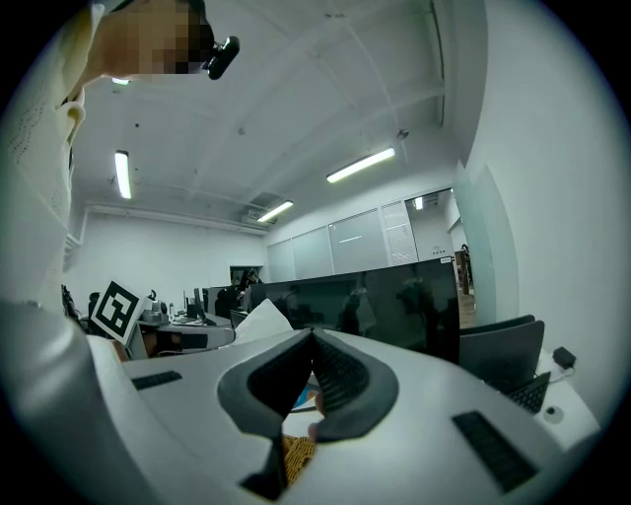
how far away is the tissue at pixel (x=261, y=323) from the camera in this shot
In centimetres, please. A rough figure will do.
20 centimetres
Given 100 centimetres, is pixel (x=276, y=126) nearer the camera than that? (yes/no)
No
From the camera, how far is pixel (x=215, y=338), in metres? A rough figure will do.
0.16 metres
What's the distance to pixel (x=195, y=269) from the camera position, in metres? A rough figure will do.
3.04 metres
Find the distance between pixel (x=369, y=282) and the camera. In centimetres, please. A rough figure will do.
35 centimetres
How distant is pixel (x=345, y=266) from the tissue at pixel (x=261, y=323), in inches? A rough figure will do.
113 inches
